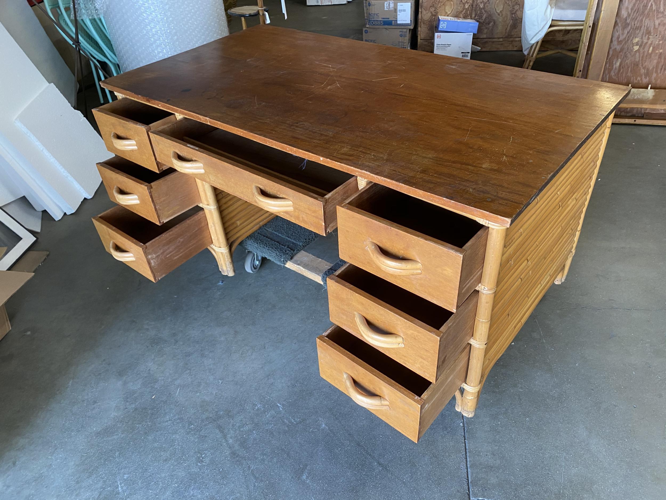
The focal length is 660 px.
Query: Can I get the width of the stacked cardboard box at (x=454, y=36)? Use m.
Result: 0.324 meters, roughly.
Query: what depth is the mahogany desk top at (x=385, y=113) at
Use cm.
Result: It's roughly 191.0 centimeters from the lens.
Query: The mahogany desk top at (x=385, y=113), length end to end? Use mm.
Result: I make the mahogany desk top at (x=385, y=113) about 1399 millimeters.
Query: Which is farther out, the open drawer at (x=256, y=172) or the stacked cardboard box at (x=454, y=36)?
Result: Looks like the stacked cardboard box.
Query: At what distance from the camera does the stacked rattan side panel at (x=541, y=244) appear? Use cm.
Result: 201.5 centimeters from the camera.
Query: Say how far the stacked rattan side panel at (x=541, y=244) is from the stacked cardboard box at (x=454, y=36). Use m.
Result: Estimated: 2.994 meters.
